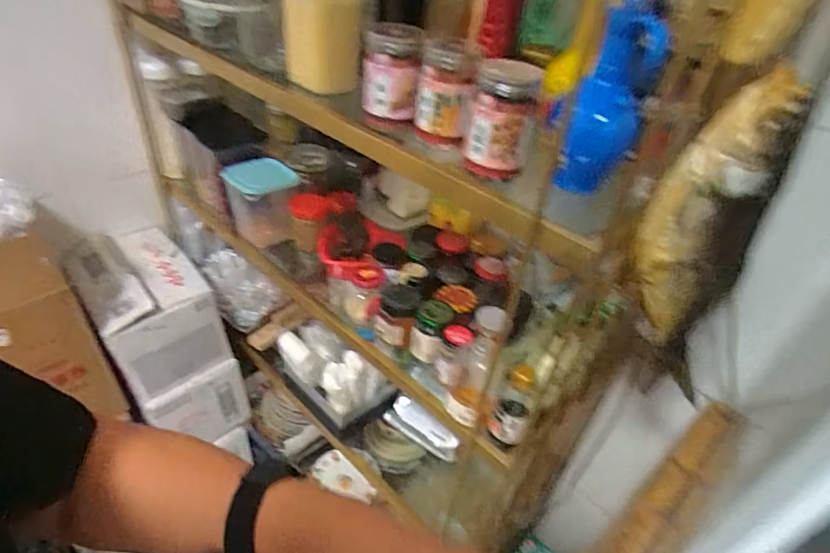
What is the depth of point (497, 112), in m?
0.528
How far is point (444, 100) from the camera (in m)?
0.573
